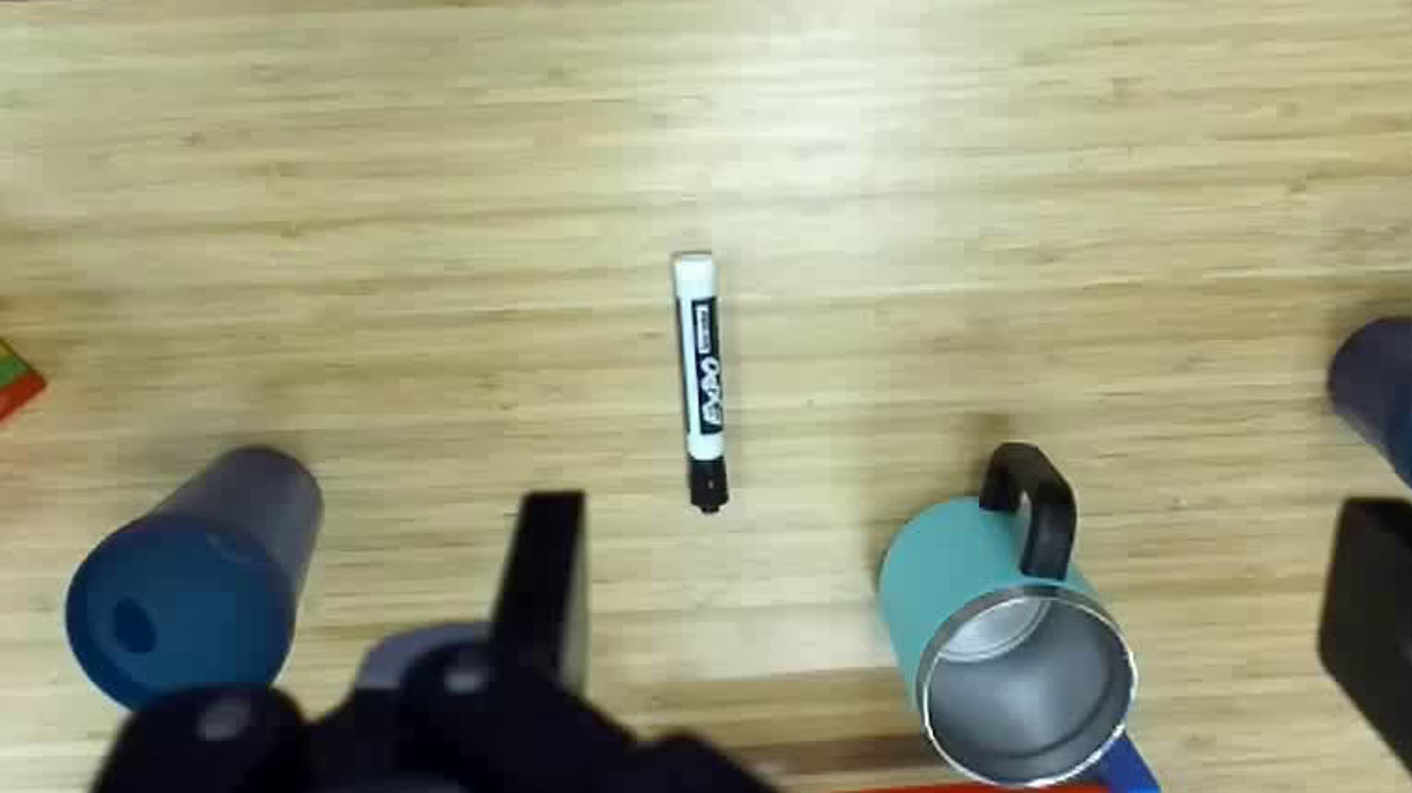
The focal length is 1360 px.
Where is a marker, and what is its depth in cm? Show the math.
Location: (703, 385)
Endpoints: (692, 254), (712, 513)
Span in the image = √((712 − 692)² + (513 − 254)²) = 260 px
True span ≈ 12.6 cm
Depth = focal length × true span / span in the image = 1360 × 12.6 / 260 = 65.9 cm
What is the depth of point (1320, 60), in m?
0.600
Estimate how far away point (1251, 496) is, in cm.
66.9
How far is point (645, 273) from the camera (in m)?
0.618
